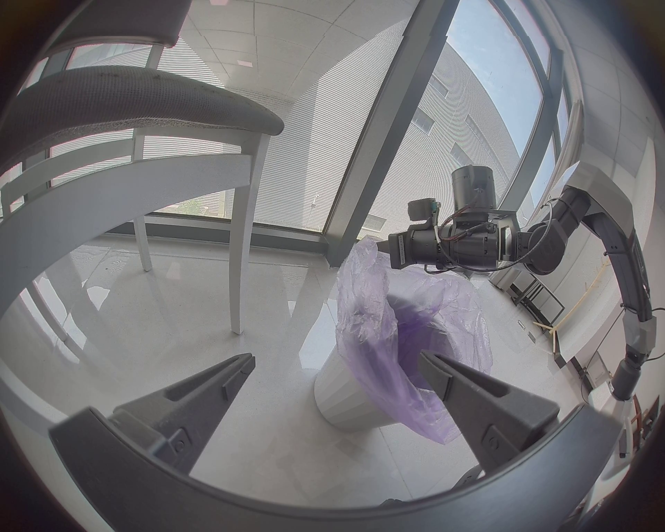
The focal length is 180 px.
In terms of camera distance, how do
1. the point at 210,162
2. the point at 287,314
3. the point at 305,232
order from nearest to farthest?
the point at 210,162
the point at 287,314
the point at 305,232

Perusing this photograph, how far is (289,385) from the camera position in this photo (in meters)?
0.342

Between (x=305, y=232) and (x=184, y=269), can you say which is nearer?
(x=184, y=269)

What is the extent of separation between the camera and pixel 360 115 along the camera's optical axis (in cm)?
55.2

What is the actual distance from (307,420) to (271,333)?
0.222m

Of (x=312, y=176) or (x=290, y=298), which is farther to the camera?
(x=312, y=176)

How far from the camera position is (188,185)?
0.117 m

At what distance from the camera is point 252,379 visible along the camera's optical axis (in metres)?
0.328

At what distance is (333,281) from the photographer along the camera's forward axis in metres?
0.698

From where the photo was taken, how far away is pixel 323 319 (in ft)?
1.737

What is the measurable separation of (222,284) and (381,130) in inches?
28.04

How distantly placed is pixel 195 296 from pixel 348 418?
468 millimetres

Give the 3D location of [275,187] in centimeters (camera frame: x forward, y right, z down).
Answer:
(64.5, -21.7, -30.9)

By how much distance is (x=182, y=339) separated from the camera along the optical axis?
1.040 feet

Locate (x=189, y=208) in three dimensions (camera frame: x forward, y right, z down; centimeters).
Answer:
(56.2, -54.8, -22.7)

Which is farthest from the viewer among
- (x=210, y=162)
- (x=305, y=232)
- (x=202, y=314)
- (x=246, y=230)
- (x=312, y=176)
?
(x=305, y=232)

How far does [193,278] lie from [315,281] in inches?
15.96

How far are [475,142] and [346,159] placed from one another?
82.7cm

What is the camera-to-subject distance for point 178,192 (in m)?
0.110

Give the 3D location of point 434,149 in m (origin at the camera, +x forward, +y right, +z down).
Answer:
(0.713, 0.509, -0.582)

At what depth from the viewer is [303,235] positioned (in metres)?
0.780

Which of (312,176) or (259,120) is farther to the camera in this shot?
(312,176)

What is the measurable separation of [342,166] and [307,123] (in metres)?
0.214
